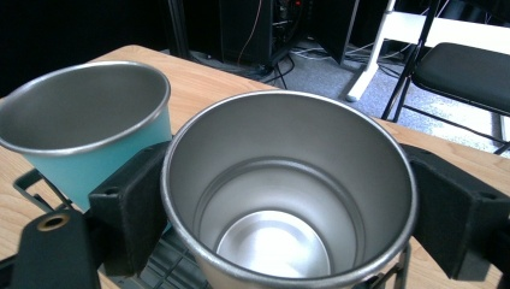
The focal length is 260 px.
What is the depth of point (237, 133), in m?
0.11
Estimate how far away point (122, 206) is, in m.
0.06
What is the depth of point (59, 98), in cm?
15.9
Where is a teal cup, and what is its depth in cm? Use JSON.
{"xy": [86, 114], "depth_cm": 17.4}
